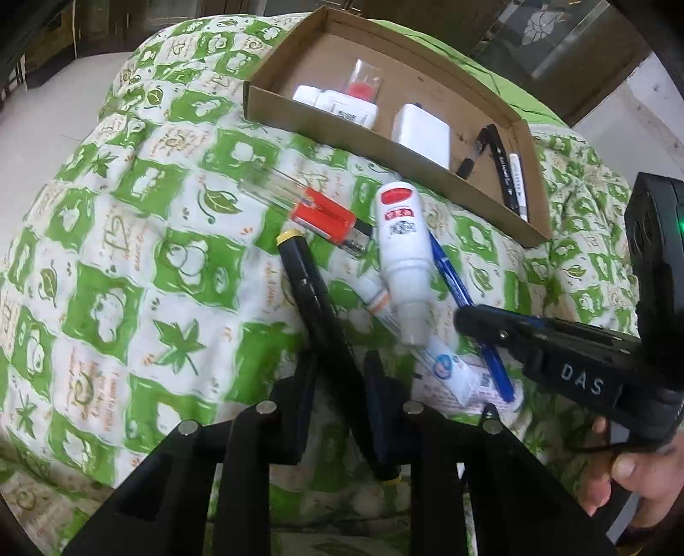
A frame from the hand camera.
The estimated width of the bottle seen at [407, 265] is 2.8 centimetres.
Seen from the camera, the bottle seen at [407, 265] lies at a depth of 12.9 centimetres.
For the cardboard tray versus the green-checked quilt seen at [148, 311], the deeper object is the cardboard tray.
The vector from the bottle seen at [407, 265] to the cardboard tray seen at [421, 74] has a length of 27.9 centimetres.
